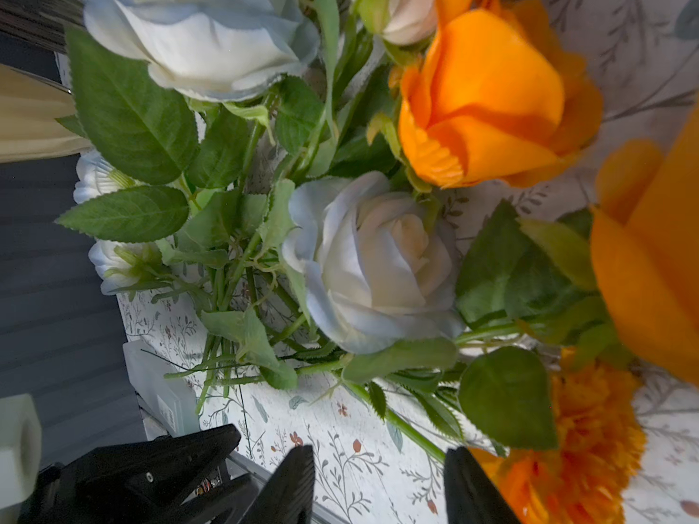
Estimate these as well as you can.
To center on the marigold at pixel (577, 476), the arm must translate right.
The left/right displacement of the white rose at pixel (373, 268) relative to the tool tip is 0.4 cm to the left.
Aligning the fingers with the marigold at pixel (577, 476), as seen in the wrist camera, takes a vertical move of 1.0 cm down.
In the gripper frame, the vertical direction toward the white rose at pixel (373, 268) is up.
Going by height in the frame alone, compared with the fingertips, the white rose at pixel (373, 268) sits higher.
